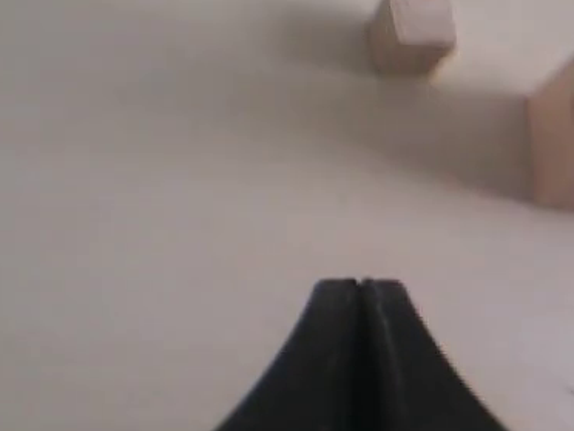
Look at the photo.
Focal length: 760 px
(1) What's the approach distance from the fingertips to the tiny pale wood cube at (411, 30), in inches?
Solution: 12.9 inches
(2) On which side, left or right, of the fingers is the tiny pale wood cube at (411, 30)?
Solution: right
